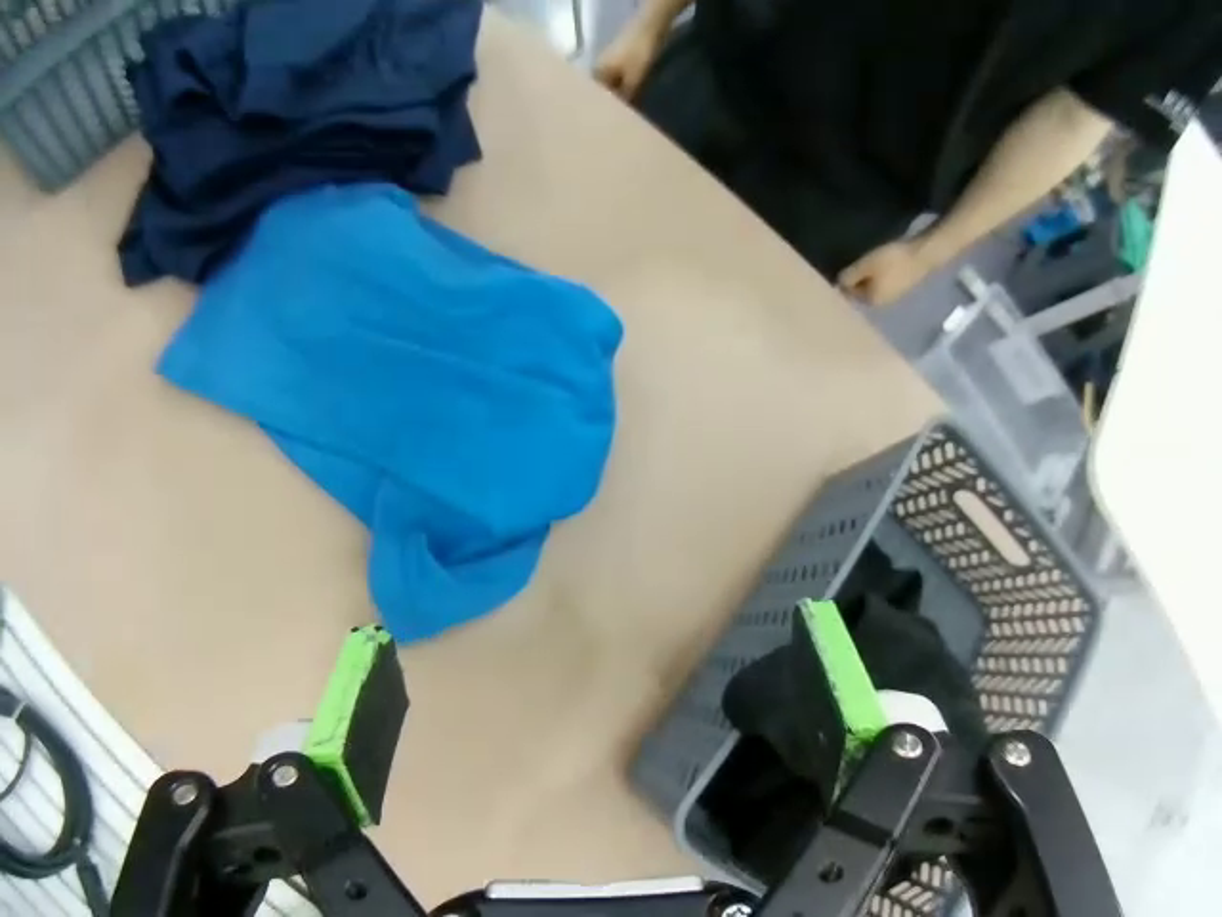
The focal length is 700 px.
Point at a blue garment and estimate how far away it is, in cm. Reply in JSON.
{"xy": [430, 377], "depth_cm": 39.3}
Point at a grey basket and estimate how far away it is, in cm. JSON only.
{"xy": [1016, 625], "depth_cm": 48.4}
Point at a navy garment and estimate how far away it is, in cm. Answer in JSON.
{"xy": [270, 100], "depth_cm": 34.4}
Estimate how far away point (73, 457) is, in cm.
36.6
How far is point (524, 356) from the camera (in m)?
0.406
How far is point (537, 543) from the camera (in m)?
0.416
